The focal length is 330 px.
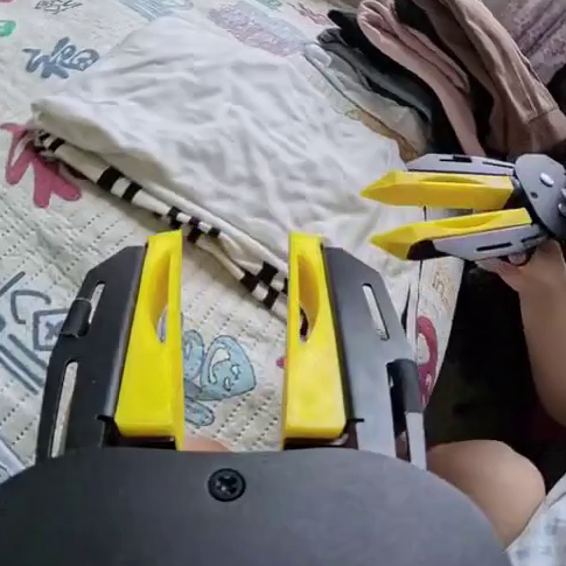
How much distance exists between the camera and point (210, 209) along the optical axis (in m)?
0.237

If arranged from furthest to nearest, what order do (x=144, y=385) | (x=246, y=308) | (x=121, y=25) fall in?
1. (x=121, y=25)
2. (x=246, y=308)
3. (x=144, y=385)

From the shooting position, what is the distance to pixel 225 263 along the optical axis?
241 millimetres

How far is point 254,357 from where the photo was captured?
230 millimetres

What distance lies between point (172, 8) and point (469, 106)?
489mm

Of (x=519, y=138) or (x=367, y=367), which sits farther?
(x=519, y=138)

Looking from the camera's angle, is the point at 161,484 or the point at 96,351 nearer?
the point at 161,484

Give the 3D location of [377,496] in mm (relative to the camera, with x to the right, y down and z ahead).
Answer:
(18, 38, 52)

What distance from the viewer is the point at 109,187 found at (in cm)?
21.5

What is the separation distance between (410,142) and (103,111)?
0.423 metres

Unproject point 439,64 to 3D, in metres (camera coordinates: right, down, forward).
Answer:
(0.267, -0.333, 0.423)

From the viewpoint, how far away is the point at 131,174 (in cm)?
22.0

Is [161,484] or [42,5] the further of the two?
[42,5]

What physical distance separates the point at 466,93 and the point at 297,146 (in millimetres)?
347

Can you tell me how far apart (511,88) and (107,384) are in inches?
23.26

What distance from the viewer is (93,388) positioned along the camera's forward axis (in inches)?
2.59

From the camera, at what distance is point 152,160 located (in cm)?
21.7

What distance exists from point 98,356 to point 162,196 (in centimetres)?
18.0

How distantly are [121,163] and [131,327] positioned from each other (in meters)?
0.188

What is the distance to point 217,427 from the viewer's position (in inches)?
7.84

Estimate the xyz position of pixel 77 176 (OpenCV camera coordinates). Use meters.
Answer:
(-0.157, -0.078, 0.209)

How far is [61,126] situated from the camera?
0.638 ft

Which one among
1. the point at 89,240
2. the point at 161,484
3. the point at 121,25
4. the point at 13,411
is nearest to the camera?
the point at 161,484
